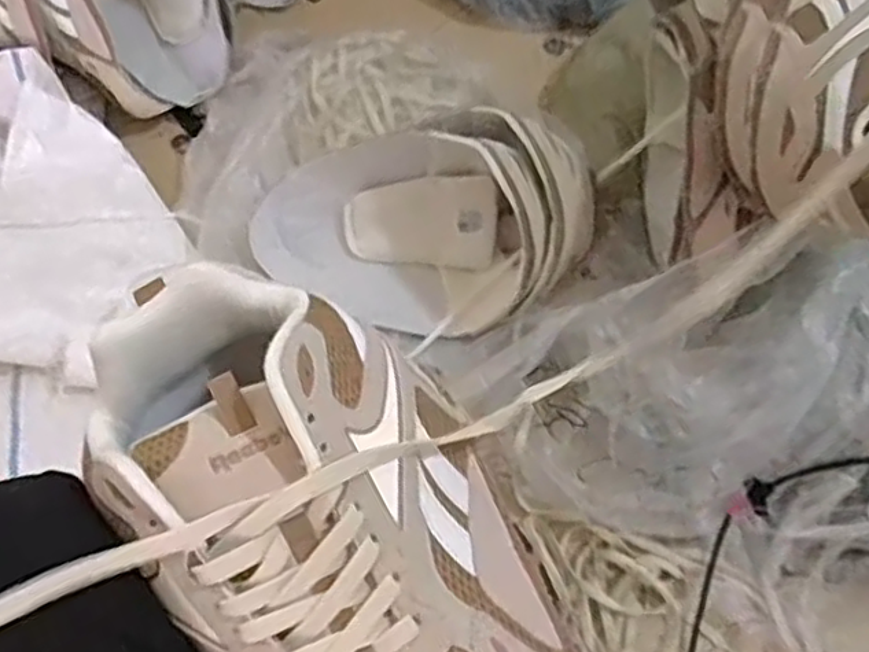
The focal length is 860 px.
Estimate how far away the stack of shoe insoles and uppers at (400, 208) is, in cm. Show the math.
Edges: (259, 269), (589, 170)
Actual size ≈ 29.9 cm
Size in pixels = √((589 − 259)² + (269 − 170)²) = 345 px
Distance from the camera = focal length × actual size ÷ size in pixels = 860 × 29.9 ÷ 345 = 74.5 cm
